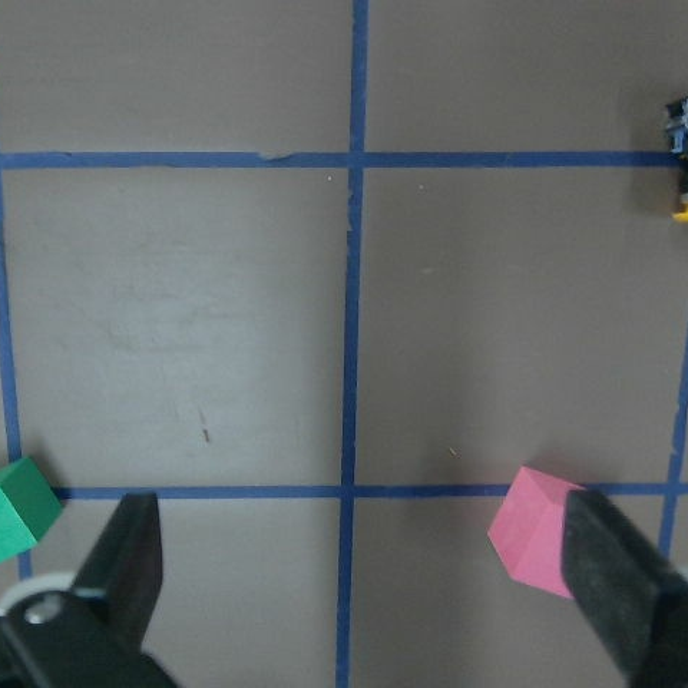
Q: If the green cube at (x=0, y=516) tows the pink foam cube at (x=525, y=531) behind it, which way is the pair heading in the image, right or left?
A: left
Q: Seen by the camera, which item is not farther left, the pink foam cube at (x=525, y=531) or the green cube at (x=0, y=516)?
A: the pink foam cube
